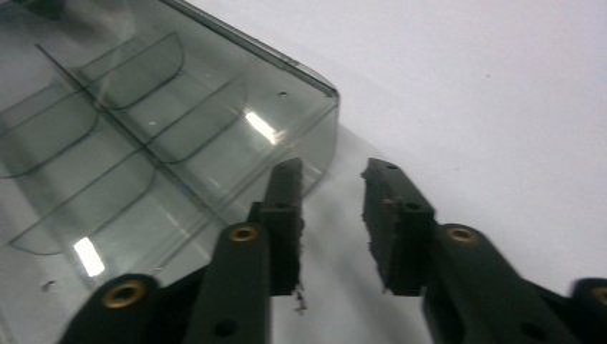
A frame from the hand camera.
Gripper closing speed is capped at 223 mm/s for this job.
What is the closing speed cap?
223 mm/s

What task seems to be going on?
Possibly reaching for or handling a container

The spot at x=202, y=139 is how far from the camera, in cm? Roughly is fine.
The spot at x=202, y=139 sits about 17cm away.

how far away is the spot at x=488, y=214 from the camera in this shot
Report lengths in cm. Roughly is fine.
About 14cm from the camera.

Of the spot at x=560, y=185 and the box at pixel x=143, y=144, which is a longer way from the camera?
The box at pixel x=143, y=144, I'd say.

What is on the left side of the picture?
It is a clear plastic tray or container with raised lines inside.

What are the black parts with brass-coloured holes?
The gripper's fingers

